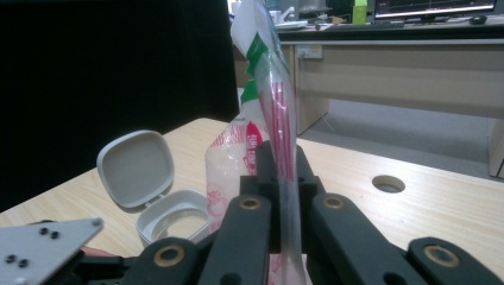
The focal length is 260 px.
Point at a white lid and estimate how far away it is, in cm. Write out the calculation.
Position in the image: (136, 160)
Edge pixels: (104, 184), (168, 152)
Apparent size = sqrt((168 - 104)^2 + (184 - 152)^2) = 72 px
Real size: about 7.4 cm
Distance from the camera = focal length * real size / apparent size = 260 * 7.4 / 72 = 26.7 cm
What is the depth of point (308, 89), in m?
1.912
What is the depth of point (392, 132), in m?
2.007
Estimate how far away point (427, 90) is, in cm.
147.9
